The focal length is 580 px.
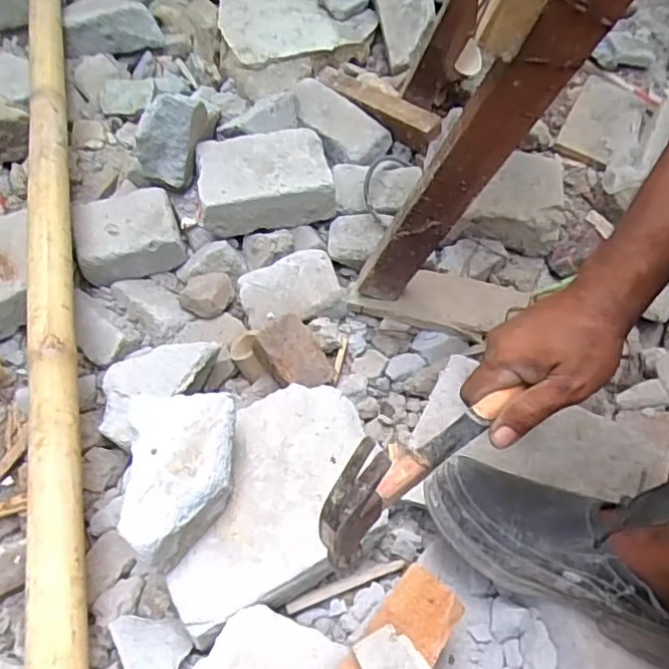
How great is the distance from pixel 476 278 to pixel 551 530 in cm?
43.1

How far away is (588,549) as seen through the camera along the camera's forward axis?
0.507 meters

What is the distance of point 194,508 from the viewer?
53.7cm

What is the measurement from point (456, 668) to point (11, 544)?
0.527 metres

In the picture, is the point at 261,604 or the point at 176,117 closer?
the point at 261,604

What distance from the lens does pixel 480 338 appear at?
0.781m

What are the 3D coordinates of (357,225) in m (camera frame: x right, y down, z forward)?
(0.034, -0.166, 0.888)

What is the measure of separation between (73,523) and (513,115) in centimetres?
57.8

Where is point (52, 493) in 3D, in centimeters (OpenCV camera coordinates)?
(-28.0, 15.8, 57.8)

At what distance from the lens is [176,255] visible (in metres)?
0.889

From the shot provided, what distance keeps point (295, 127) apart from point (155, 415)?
0.580 meters

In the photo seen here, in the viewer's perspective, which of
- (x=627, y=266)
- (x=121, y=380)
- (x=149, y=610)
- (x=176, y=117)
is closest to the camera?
(x=627, y=266)

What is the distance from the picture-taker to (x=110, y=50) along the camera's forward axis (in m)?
1.122

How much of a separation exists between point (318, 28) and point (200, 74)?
248 mm

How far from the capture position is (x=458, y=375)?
702 mm

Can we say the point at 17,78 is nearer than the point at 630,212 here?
No

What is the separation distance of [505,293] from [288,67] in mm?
610

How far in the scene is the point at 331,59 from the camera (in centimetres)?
113.1

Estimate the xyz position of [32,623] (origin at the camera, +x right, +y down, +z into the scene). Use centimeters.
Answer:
(-27.0, 25.8, 52.1)

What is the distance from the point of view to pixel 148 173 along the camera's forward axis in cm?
92.9

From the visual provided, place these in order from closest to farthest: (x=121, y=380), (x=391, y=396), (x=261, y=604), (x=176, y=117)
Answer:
(x=261, y=604) → (x=121, y=380) → (x=391, y=396) → (x=176, y=117)

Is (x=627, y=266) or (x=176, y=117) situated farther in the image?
(x=176, y=117)

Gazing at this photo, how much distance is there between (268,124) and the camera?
0.936 m
